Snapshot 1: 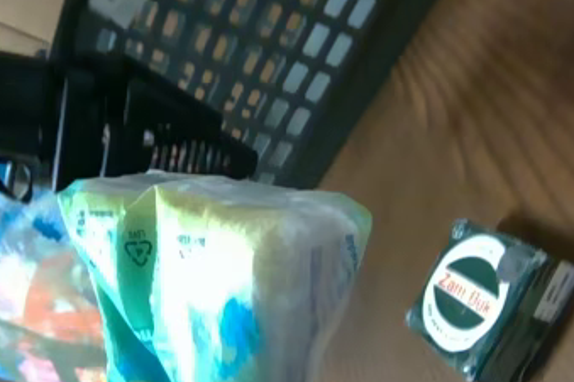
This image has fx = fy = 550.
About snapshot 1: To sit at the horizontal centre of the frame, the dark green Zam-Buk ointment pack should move left.
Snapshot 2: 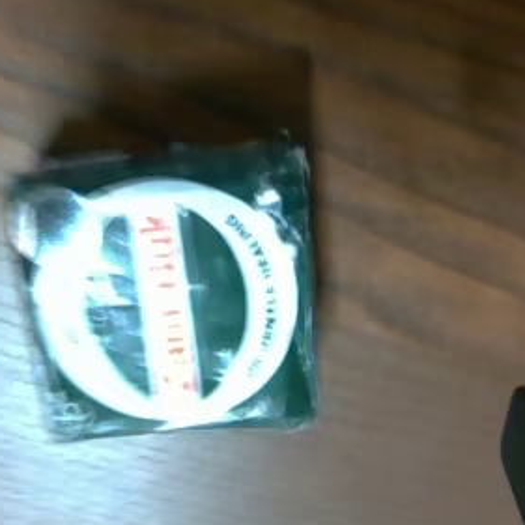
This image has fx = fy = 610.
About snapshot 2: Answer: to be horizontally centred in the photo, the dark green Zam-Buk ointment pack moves right.
